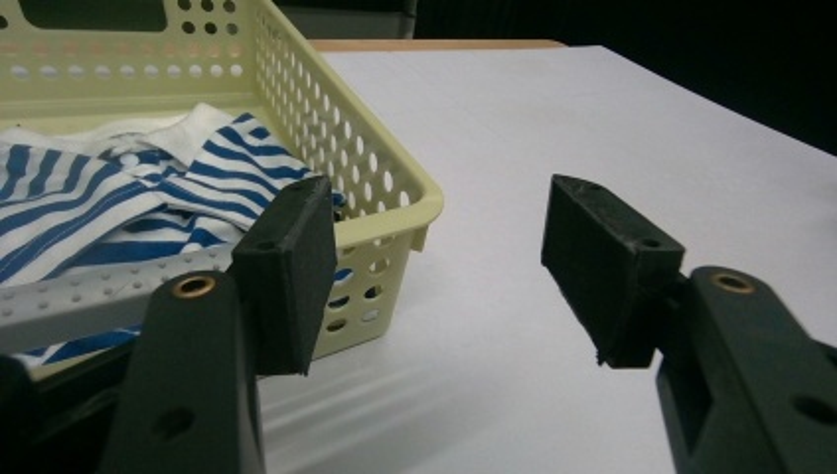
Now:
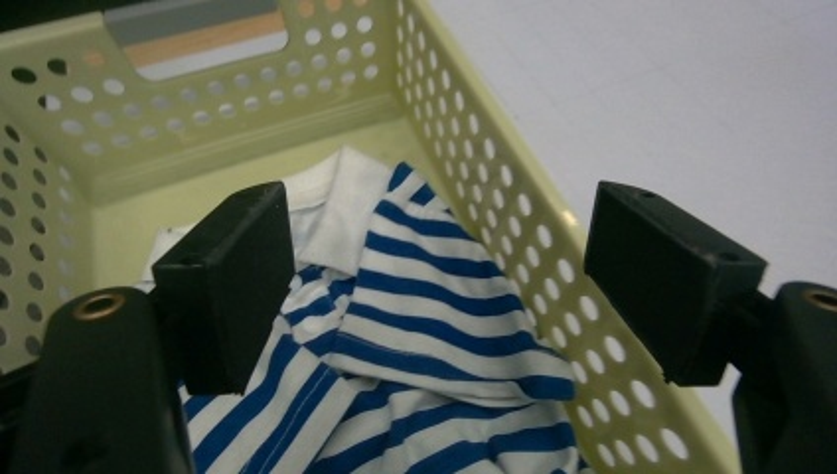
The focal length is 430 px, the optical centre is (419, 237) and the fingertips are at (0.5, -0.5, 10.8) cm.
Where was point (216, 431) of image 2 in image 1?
[20, 214]
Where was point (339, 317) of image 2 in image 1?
[167, 183]
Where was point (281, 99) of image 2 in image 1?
[155, 75]
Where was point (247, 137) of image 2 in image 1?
[119, 100]
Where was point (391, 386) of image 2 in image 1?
[201, 217]
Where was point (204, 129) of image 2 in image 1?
[78, 84]
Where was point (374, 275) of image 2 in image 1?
[205, 167]
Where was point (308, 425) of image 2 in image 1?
[113, 209]
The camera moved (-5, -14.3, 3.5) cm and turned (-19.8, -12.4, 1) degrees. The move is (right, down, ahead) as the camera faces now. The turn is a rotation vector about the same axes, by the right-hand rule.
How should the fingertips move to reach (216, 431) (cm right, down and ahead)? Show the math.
Match in image 1: (20, 214)
Lens distortion: small
Without the rotation = (20, 214) rotated by (19.8, 12.4, -1) degrees = (144, 78)
Parallax in y = 78 − 431 = -353 px
Pixels from centre = 78 − 237 = -159 px
Depth = (focal length × move down − pixels from centre × move ahead) / parallax = (430 × (-14.3) − (-159) × 3.5) / (-353) = (-6149 − (-556.5)) / (-353) = -5592.5 / (-353) = 15.8 cm
Right of the camera = (x − centre x) × depth / focal length = (216 − 419) × 15.8 / 430 = -7.5 cm
Down from the camera = (y − centre y) × depth / focal length = (431 − 237) × 15.8 / 430 = 7.1 cm
From the fingertips = (right, down, depth) − fingertips = (-7.5, 7.1, 15.8) − (0.5, -0.5, 10.8) = (-8.0, 7.6, 5.0) cm
Between the fingers? no
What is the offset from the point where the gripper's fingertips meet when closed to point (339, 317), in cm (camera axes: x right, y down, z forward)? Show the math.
Match in image 1: (167, 183)
Lens distortion: small
Without the rotation = (167, 183) rotated by (19.8, 12.4, -1) degrees = (259, 36)
Parallax in y = 36 − 317 = -281 px
Pixels from centre = 36 − 237 = -201 px
Depth = (focal length × move down − pixels from centre × move ahead) / parallax = (430 × (-14.3) − (-201) × 3.5) / (-281) = (-6149 − (-703.5)) / (-281) = -5445.5 / (-281) = 19.4 cm
Right of the camera = (x − centre x) × depth / focal length = (339 − 419) × 19.4 / 430 = -3.6 cm
Down from the camera = (y − centre y) × depth / focal length = (317 − 237) × 19.4 / 430 = 3.6 cm
From the fingertips = (right, down, depth) − fingertips = (-3.6, 3.6, 19.4) − (0.5, -0.5, 10.8) = (-4.1, 4.1, 8.6) cm
Between the fingers? no
